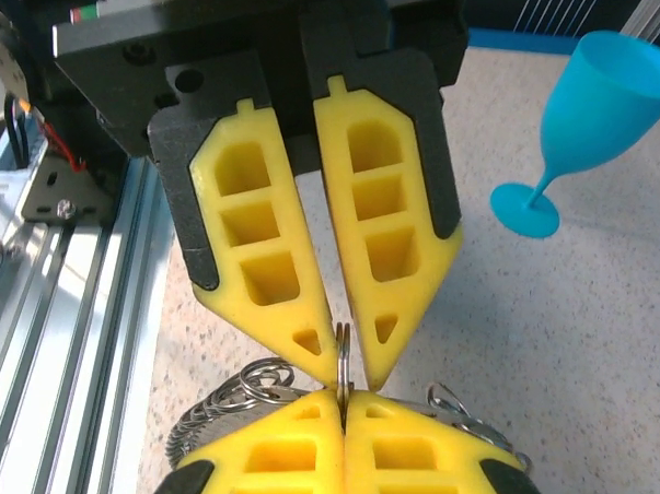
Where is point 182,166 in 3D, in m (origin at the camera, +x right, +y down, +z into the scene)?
(-0.030, -0.017, 0.089)

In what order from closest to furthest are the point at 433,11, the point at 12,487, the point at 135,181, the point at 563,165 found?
the point at 433,11, the point at 12,487, the point at 563,165, the point at 135,181

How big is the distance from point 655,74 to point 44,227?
49.8cm

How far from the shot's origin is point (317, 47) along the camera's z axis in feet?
0.29

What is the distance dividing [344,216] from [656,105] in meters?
0.31

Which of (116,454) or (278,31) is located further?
(116,454)

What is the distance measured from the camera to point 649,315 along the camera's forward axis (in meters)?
0.38

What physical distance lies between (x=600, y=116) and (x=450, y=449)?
32.5cm

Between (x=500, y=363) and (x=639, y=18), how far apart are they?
678 mm

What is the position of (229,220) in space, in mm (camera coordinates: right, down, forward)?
(-21, -6, 90)

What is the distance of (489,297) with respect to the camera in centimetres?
37.0

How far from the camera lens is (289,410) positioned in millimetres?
80

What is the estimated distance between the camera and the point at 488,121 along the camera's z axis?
0.52 m

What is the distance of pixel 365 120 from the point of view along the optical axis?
0.293 feet

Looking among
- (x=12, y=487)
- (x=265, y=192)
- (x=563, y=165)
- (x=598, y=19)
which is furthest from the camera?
(x=598, y=19)

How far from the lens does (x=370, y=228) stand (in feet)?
0.29

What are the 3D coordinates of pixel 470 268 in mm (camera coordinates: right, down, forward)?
(128, 19, 387)

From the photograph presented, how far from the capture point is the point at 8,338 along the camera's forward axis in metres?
0.30

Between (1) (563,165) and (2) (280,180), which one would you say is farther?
(1) (563,165)

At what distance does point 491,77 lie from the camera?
588mm

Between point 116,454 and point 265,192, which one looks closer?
point 265,192

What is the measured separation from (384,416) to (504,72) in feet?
2.08

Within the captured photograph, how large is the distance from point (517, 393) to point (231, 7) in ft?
1.07
